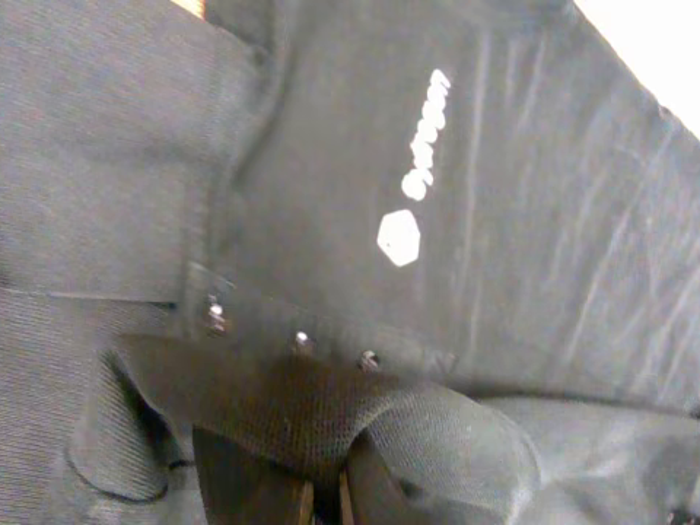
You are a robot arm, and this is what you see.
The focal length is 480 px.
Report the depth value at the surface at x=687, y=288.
412 millimeters.
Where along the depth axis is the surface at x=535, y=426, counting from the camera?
287 millimeters.
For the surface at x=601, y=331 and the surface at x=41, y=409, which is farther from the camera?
The surface at x=601, y=331.
